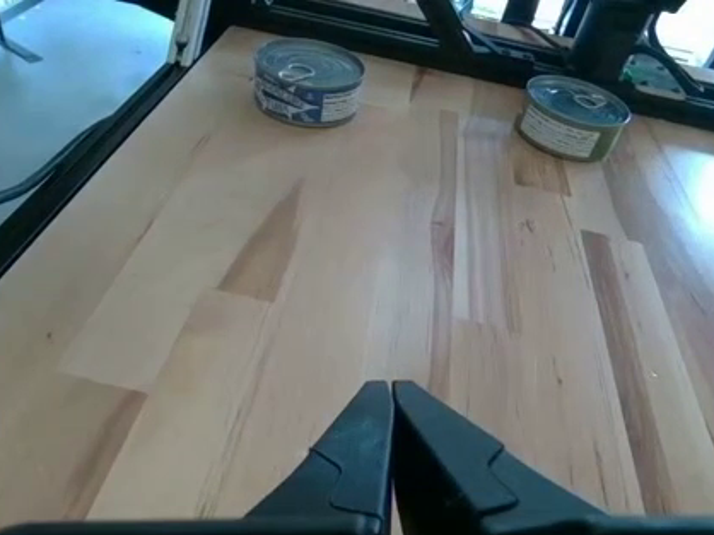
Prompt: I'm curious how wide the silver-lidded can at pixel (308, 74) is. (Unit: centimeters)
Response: Just about 7.9 cm.

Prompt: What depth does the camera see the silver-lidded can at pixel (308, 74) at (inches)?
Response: The depth is 16.1 in.

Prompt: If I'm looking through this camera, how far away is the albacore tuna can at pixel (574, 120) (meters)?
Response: Its depth is about 0.431 m.

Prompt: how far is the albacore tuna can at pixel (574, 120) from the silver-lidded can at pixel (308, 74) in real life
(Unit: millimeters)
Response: About 210 mm.

